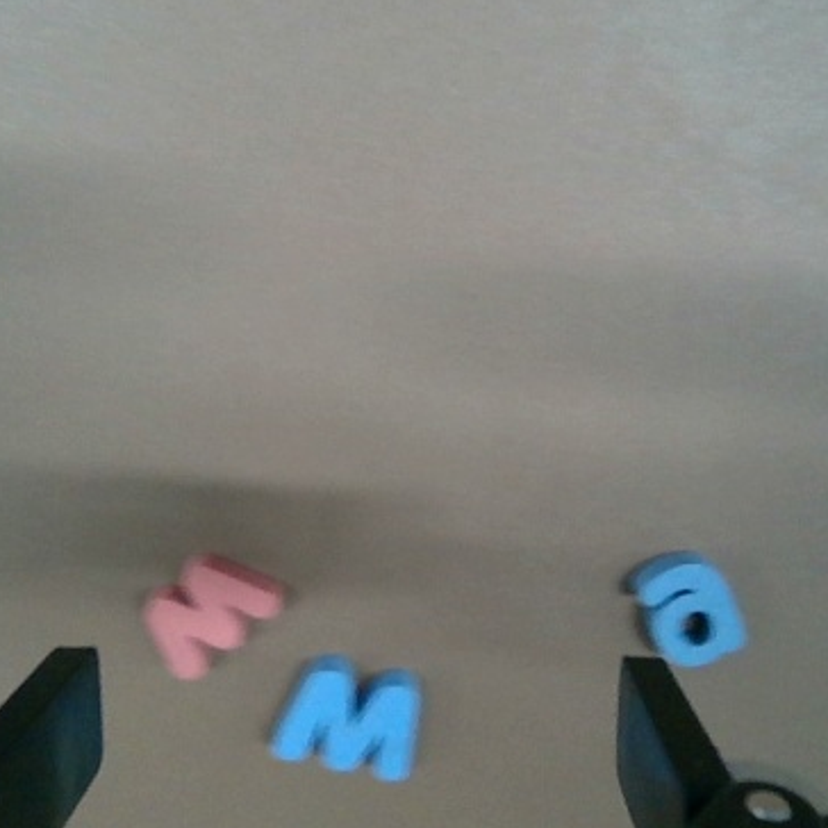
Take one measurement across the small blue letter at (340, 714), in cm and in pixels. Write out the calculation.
Actual span: about 3.7 cm
Edge pixels: (290, 704), (417, 730)
Span in pixels = sqrt((417 - 290)^2 + (730 - 704)^2) = 130 px
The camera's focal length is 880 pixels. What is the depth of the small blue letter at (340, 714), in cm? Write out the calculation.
Distance from the camera = focal length * actual span / span in pixels = 880 * 3.7 / 130 = 25.0 cm
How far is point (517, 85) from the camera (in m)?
0.213
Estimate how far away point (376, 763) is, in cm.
25.1
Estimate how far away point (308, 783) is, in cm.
25.8
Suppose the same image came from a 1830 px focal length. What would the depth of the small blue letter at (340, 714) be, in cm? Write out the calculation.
Distance from the camera = focal length * actual span / span in pixels = 1830 * 3.7 / 130 = 52.1 cm
